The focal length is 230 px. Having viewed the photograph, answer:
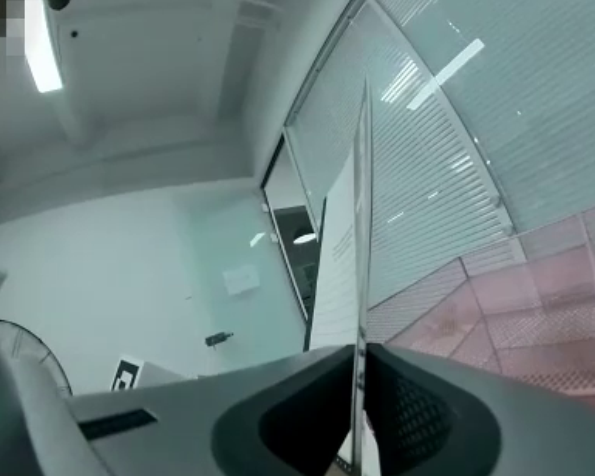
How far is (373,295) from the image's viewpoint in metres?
1.13

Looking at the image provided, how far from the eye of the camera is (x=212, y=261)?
2.07m

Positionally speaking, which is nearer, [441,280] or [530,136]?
[441,280]

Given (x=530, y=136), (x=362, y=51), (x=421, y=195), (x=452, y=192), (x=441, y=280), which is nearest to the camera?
(x=441, y=280)

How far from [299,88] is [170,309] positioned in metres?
1.90

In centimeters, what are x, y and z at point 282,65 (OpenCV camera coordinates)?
(-17.7, -123.9, 151.3)

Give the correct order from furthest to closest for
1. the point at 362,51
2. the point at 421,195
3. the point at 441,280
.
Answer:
the point at 362,51, the point at 421,195, the point at 441,280

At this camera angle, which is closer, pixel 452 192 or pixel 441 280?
pixel 441 280

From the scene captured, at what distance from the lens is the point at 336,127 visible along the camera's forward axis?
1.15 meters

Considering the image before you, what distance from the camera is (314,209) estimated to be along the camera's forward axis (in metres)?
1.53

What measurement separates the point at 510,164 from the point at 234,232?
2.10m

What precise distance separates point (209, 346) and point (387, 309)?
1.95 meters

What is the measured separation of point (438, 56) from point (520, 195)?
531mm

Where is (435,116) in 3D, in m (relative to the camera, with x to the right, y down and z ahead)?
(0.433, -0.412, 0.626)

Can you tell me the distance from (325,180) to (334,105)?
0.42 meters

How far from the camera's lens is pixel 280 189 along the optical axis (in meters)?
2.53

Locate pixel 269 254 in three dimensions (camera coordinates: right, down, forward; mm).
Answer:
(-257, 148, 2208)

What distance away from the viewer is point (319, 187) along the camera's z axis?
1.41 metres

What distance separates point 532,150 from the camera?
37.8cm

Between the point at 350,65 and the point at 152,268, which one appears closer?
the point at 350,65

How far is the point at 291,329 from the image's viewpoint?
202.3 centimetres

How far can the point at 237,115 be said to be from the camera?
8.658 ft

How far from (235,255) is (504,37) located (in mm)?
2199
